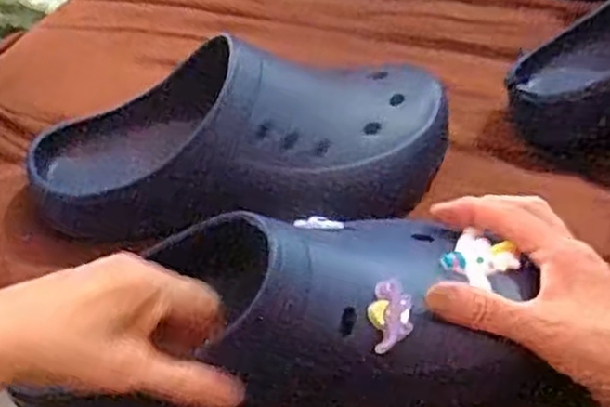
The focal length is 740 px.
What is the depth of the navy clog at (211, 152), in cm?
50.2
